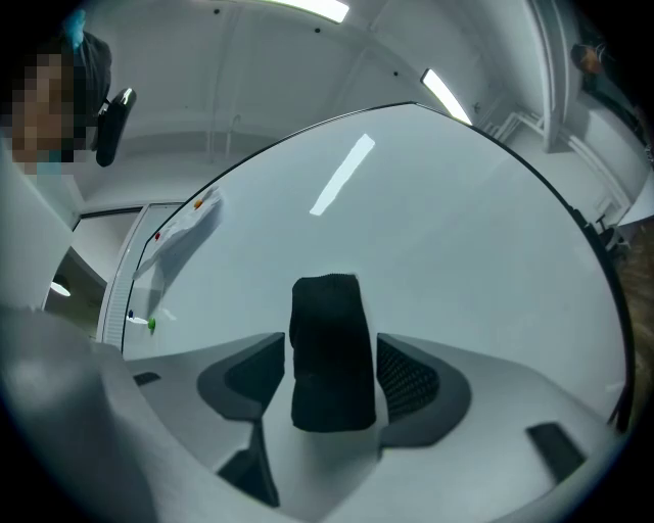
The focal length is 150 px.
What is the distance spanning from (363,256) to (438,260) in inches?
3.02

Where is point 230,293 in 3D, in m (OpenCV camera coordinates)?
(-0.130, 0.044, 0.187)

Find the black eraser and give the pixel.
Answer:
(329, 306)

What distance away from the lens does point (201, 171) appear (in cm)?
126.4

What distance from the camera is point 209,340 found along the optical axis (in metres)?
0.163

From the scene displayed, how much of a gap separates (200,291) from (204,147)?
2.256 metres

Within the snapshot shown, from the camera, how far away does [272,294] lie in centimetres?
16.8

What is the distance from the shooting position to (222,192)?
34.6 centimetres

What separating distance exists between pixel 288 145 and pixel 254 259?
347 millimetres

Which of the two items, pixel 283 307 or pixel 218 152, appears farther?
pixel 218 152

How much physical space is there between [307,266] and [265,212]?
13.5 cm

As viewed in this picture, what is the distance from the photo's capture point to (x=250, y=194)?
286 millimetres

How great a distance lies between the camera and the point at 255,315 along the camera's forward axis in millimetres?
162

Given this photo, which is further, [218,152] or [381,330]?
[218,152]

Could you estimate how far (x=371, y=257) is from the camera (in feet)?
0.508

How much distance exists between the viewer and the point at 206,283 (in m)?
0.211

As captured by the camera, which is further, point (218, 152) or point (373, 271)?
point (218, 152)

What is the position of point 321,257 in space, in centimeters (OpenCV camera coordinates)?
(-0.6, -0.3, 17.1)
